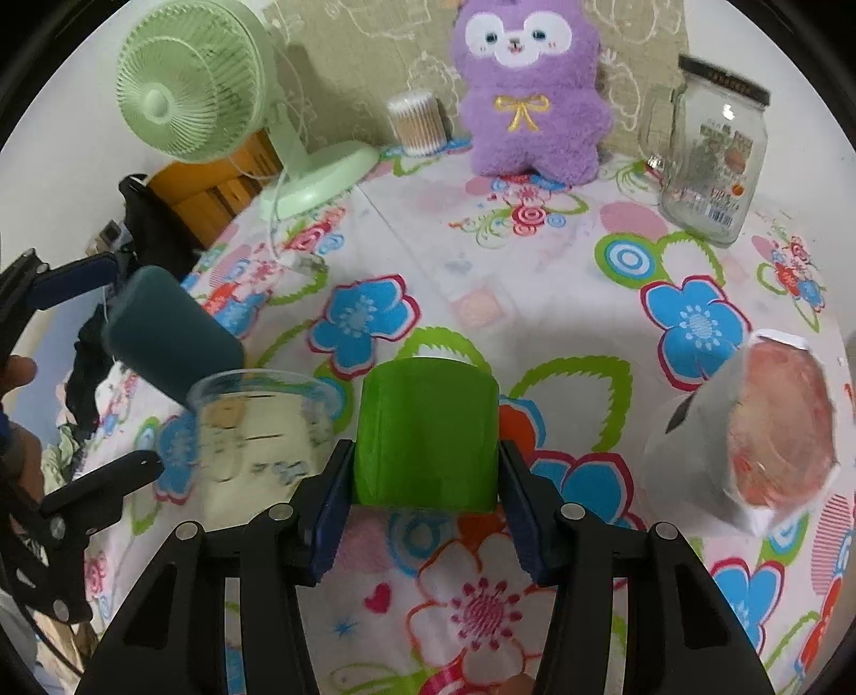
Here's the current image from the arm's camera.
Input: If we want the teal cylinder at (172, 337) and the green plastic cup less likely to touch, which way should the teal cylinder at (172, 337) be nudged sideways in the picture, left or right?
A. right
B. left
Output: B
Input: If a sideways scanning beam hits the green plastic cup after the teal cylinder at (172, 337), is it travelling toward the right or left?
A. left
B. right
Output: B
